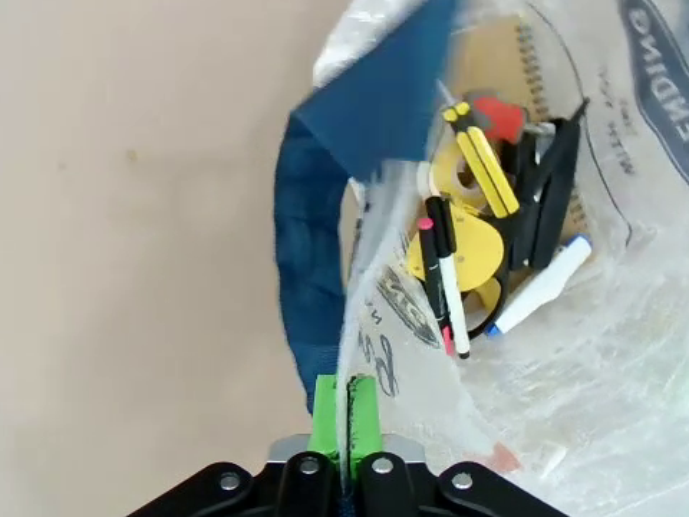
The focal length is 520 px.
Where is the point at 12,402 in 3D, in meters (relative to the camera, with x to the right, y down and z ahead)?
(-0.274, 0.120, 0.358)

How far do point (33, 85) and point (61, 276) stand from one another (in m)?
0.15

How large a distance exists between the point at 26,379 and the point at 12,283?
79 mm

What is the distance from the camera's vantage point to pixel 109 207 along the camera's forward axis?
0.35m

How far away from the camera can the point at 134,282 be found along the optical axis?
36.5cm

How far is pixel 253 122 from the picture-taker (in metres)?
0.36

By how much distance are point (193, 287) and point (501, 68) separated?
271mm

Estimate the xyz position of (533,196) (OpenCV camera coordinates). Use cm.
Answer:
(11.6, -3.8, 30.3)

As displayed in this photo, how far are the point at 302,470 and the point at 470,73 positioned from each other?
0.31 metres

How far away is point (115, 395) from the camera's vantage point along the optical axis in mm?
374

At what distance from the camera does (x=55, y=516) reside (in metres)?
0.38

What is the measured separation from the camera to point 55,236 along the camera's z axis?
349 mm

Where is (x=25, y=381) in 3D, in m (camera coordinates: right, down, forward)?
(-0.258, 0.100, 0.358)

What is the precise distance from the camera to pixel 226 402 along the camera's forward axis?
39.0 centimetres

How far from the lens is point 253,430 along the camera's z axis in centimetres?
39.7

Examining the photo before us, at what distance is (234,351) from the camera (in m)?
0.39

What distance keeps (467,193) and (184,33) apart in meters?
0.23

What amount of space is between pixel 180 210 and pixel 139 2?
16.2 centimetres
